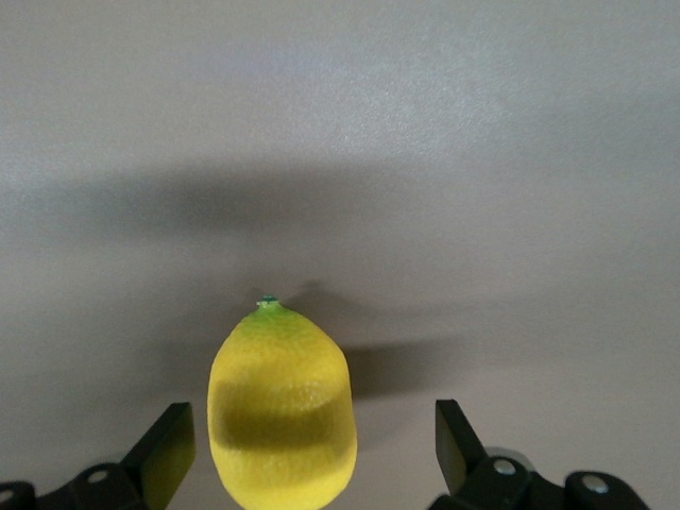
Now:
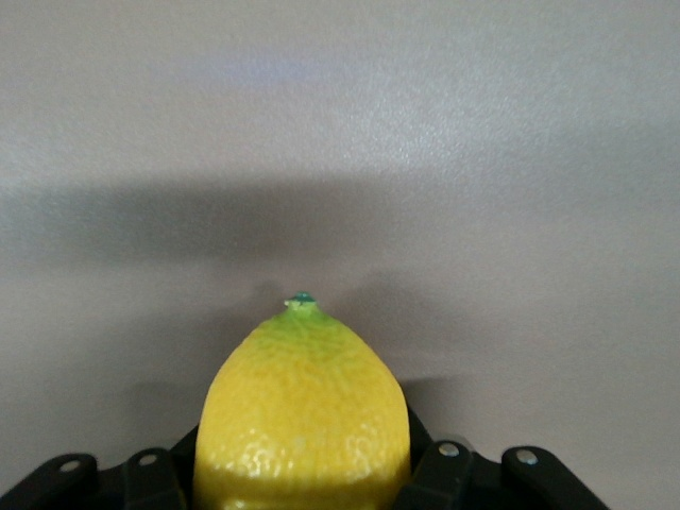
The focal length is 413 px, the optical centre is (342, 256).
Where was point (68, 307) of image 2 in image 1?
[77, 278]
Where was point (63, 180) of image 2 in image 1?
[66, 174]
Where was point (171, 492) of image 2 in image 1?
on the gripper
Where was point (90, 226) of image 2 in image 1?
[91, 212]
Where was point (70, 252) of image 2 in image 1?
[76, 233]
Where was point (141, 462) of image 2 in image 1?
on the gripper
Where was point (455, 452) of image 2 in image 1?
on the gripper
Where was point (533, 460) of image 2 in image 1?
on the gripper
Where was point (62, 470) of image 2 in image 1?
on the gripper
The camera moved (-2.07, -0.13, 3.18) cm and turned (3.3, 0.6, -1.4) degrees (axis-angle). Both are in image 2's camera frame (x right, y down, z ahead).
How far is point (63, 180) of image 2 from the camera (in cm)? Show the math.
Same point in image 1: (66, 174)
Lens distortion: small
With the camera's turn undone = (66, 174) rotated by (-3.3, -0.6, 1.4) degrees = (64, 191)
Shift in y = 191 - 180 = 11 px
Pixels from centre = 191 - 256 = -65 px
Depth = (focal length * move down - pixels from centre * move ahead) / shift = (413 * (-0.13) - (-65) * 3.18) / 11 = (-53.69 - (-206.7)) / 11 = 153.01 / 11 = 13.9 cm
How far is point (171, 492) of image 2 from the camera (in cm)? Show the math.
Same point in image 1: it moves with the camera, so can't triangulate
Depth by eye ~ 8.9 cm
